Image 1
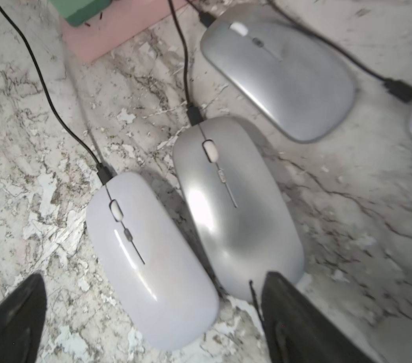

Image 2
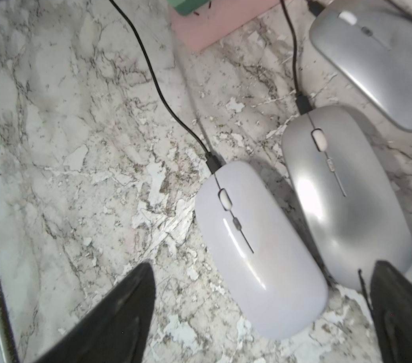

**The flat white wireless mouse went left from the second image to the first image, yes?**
Yes

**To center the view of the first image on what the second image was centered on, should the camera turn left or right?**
Left

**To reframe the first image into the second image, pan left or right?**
Left

